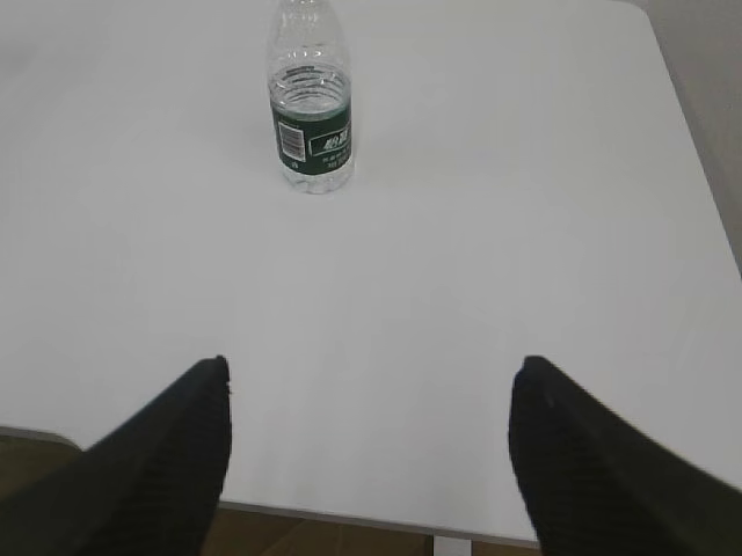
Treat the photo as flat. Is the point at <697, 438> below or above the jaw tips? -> below
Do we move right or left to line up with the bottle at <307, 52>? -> left
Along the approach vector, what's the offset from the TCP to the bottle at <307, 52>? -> 29.1 centimetres
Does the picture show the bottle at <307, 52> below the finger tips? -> no
